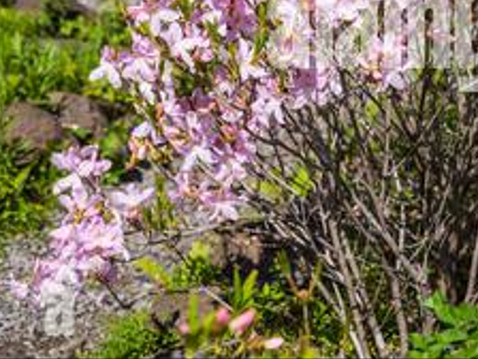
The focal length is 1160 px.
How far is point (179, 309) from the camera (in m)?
3.30
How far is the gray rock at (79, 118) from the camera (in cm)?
426.6
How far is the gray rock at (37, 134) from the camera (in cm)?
404.3
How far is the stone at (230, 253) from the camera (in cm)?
355.9
